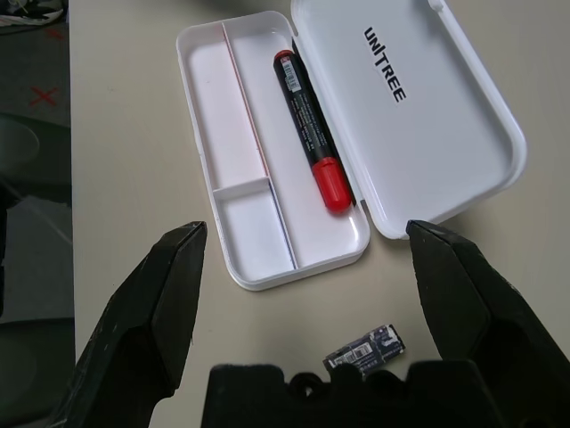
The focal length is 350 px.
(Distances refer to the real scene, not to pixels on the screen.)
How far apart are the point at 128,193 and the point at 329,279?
0.14m

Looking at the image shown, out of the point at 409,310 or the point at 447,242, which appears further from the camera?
the point at 409,310

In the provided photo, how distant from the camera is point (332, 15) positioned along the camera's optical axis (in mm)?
233

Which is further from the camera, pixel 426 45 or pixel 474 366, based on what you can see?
pixel 426 45

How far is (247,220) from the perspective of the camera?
22.0cm

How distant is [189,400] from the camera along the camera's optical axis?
0.614 ft

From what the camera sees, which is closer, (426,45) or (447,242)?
(447,242)

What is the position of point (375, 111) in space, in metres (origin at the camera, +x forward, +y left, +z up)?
(0.209, -0.057, 0.061)

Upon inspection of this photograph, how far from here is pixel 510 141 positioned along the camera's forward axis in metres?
0.14

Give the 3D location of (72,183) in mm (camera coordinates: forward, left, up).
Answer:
(230, 137, 20)

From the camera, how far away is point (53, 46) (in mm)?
1198

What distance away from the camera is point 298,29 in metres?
0.26

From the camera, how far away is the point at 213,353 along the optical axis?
0.20 m

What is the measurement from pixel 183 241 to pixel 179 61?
0.20 meters

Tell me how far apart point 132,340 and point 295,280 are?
0.14 metres

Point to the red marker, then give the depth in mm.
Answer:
[309,125], 229 mm

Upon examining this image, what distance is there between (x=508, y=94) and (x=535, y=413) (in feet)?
0.84

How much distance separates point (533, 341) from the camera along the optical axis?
0.07 m
